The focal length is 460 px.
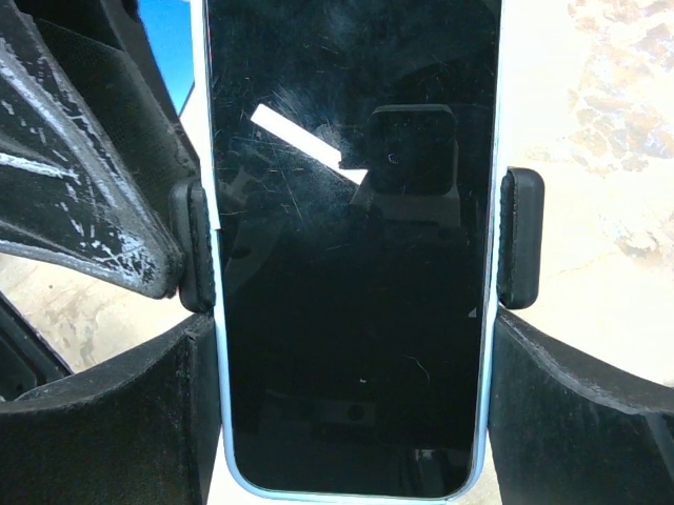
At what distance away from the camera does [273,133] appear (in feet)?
0.376

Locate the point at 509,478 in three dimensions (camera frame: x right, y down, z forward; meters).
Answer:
(0.043, 0.057, 0.111)

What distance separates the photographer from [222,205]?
4.69 inches

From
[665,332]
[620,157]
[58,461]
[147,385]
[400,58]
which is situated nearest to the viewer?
[58,461]

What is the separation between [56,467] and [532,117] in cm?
38.1

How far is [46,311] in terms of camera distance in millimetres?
388

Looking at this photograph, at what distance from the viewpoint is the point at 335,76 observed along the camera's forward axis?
0.365 feet

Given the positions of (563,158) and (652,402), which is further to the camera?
(563,158)

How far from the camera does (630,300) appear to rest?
0.318 meters

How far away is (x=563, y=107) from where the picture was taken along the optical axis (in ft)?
1.172

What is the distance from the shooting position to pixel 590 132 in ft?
1.147

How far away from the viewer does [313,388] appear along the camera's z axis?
128 mm

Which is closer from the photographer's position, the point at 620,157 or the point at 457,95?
the point at 457,95

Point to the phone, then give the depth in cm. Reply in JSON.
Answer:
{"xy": [353, 189], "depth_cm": 11.6}

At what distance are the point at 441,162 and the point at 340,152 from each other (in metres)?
0.025

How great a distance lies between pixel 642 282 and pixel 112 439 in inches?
14.05

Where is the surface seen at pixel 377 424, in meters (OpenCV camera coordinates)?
(0.011, 0.048, 0.128)

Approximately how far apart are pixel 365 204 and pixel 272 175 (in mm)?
25
